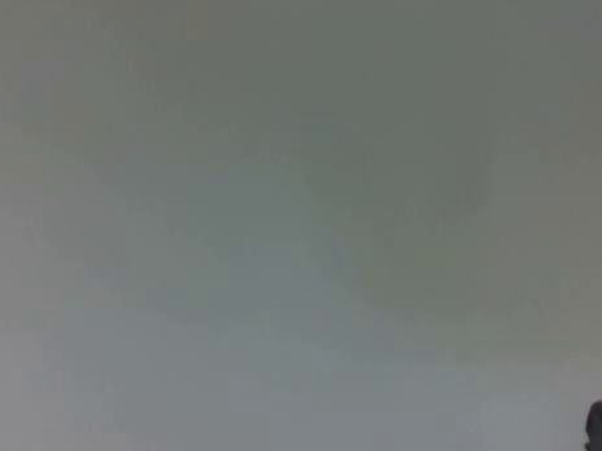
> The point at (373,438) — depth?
24.5 cm
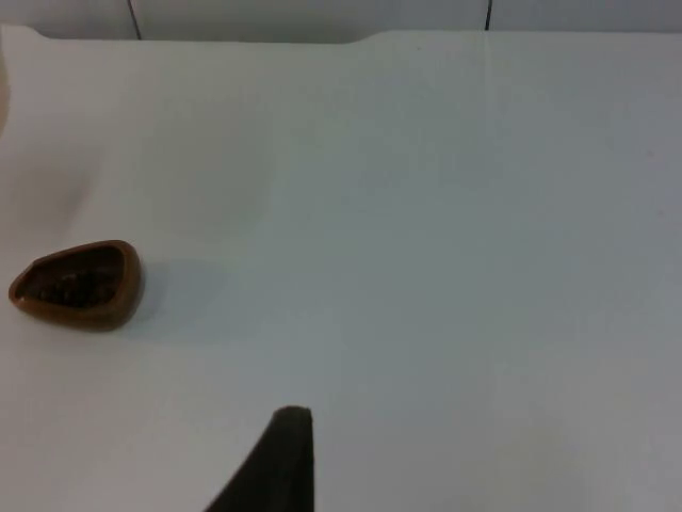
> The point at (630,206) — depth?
52.0 cm
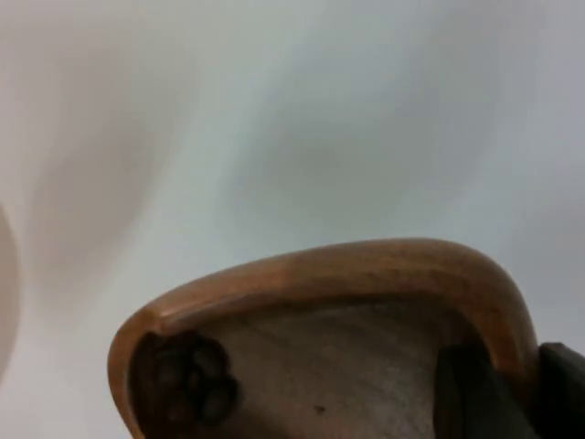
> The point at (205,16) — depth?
25.7 cm
